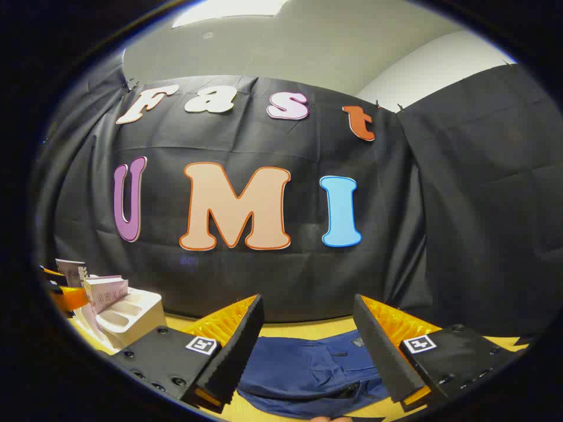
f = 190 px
Q1. From this vantage point, how far off is the spot at pixel column 351, row 279? Round it.
A1. around 0.66 m

Q2. How distant is the spot at pixel column 207, row 262 from the table near column 300, row 329? Round it.
A2. around 0.41 m

Q3. From where this photo was taken, how far away is the table near column 300, row 329? Round it.
A3. around 0.54 m

